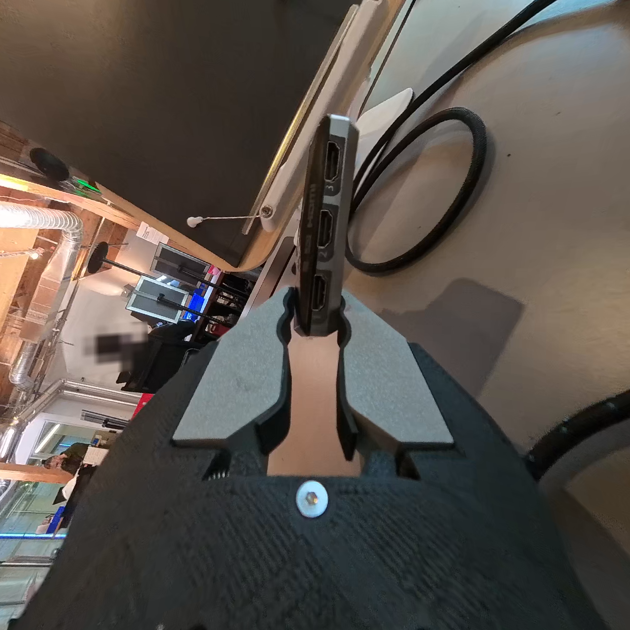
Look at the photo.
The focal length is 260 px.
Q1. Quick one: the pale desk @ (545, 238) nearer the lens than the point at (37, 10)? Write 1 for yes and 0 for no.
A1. 1

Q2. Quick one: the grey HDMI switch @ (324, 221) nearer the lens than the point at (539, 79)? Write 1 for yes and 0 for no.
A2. 1

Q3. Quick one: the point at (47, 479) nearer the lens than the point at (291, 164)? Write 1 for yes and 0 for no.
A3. 0

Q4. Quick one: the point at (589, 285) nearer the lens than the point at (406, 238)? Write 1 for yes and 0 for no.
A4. 1

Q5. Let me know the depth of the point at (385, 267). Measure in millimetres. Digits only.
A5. 207

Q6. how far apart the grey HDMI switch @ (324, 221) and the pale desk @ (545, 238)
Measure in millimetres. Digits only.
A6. 103

